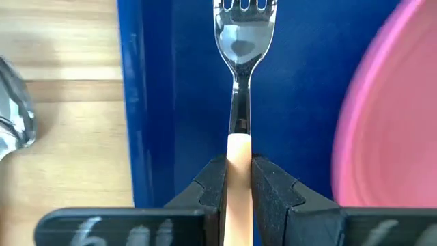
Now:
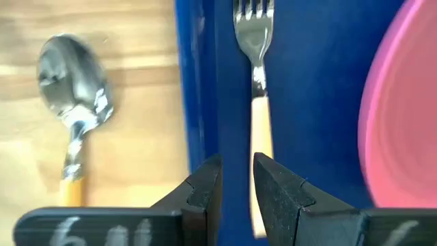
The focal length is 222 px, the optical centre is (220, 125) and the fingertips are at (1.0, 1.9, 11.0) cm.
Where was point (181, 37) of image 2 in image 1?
[126, 45]
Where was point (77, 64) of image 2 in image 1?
out of view
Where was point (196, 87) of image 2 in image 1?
[145, 108]
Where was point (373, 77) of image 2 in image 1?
[351, 100]
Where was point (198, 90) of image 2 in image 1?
[146, 112]
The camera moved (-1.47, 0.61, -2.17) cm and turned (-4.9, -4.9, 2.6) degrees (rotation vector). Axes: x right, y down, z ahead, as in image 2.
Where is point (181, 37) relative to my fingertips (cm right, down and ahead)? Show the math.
Same point in image 1: (126, 45)
Lens distortion: small
With the camera's turn undone = (126, 45) rotated by (4.9, 4.9, -2.6) degrees = (141, 30)
Disparity in x = 141 − 181 = -40 px
Pixels from centre = 141 − 220 = -79 px
Depth = (focal length × move right − pixels from centre × move ahead) ÷ disparity = (222 × (-1.47) − (-79) × (-2.17)) ÷ (-40) = (-326.34 − 171.43) ÷ (-40) = -497.77 ÷ (-40) = 12.4 cm
Right of the camera = (x − centre x) × depth ÷ focal length = (181 − 220) × 12.4 ÷ 222 = -2.2 cm
Down from the camera = (y − centre y) × depth ÷ focal length = (37 − 125) × 12.4 ÷ 222 = -4.9 cm
Offset = (right, down, depth) − fingertips = (-2.2, -4.9, 12.4) − (1.0, 1.9, 11.0) = (-3.2, -6.8, 1.4) cm
Between the fingers? no
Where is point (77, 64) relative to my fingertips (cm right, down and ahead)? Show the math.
Same point in image 1: out of view, so can't triangulate
Depth by eye ≈ 12.9 cm
Right of the camera = (x − centre x) × depth ÷ focal length = (77 − 220) × 12.9 ÷ 222 = -8.3 cm
Down from the camera = (y − centre y) × depth ÷ focal length = (64 − 125) × 12.9 ÷ 222 = -3.5 cm
Offset = (right, down, depth) − fingertips = (-8.3, -3.5, 12.9) − (1.0, 1.9, 11.0) = (-9.3, -5.4, 1.9) cm
Between the fingers? no
